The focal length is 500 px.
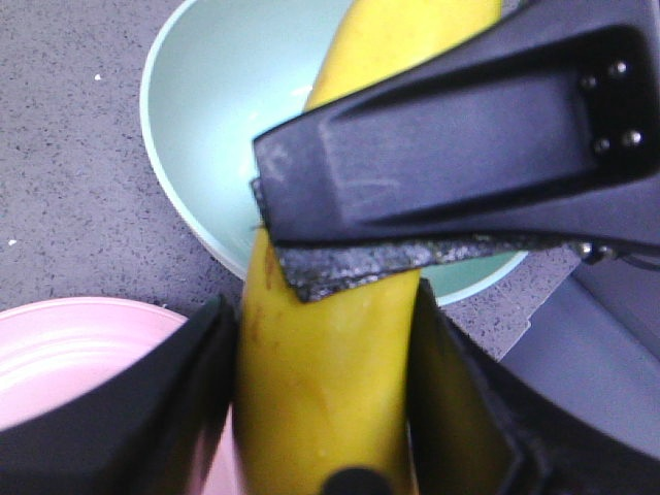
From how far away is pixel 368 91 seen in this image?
0.322ft

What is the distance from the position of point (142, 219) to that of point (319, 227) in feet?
0.72

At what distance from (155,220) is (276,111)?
0.10m

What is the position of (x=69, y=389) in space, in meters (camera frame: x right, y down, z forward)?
(-0.125, 0.079, 0.243)

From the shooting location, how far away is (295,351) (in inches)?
4.09

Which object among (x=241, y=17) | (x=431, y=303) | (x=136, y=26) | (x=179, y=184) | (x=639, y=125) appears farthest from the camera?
(x=136, y=26)

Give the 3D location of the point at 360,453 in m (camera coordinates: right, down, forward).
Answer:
(0.006, 0.047, 0.104)

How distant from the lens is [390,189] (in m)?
0.10

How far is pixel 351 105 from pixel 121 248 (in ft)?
0.73

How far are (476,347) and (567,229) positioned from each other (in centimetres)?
2.8

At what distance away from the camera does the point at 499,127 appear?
0.10m

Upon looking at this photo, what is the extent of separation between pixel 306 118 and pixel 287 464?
71mm

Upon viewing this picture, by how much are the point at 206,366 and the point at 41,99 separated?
11.27 inches

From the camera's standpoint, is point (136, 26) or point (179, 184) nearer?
point (179, 184)

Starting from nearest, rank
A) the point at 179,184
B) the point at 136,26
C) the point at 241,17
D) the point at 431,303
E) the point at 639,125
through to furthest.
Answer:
1. the point at 639,125
2. the point at 431,303
3. the point at 179,184
4. the point at 241,17
5. the point at 136,26

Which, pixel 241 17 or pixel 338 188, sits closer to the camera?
pixel 338 188

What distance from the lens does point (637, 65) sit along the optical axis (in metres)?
0.09

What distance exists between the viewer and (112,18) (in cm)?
35.0

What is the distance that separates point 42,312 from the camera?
0.24m

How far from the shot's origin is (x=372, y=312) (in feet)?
0.34

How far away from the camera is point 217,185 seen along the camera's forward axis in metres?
0.27

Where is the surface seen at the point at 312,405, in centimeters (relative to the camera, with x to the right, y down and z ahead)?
(-0.4, 3.7, 10.3)

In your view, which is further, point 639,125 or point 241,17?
point 241,17
